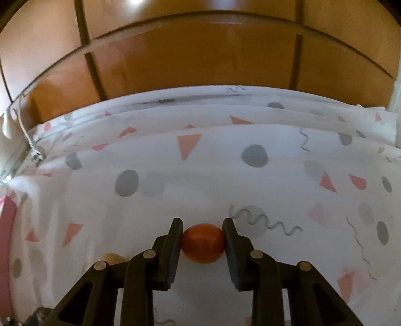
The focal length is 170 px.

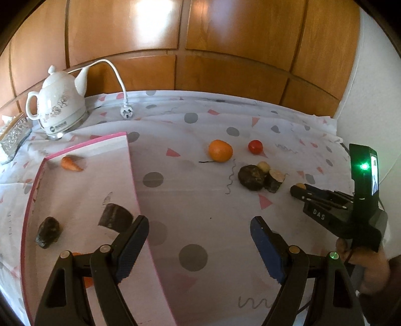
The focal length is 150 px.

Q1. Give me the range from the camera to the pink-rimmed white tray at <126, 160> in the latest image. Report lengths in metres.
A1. 0.229

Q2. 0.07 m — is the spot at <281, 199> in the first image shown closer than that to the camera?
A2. no

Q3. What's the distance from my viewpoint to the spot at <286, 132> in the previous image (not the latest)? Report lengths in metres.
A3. 0.166

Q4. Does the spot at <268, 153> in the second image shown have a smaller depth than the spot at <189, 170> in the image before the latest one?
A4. no

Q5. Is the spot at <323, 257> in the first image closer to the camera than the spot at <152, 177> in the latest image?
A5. yes

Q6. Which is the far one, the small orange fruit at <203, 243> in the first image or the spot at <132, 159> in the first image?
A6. spot at <132, 159> in the first image

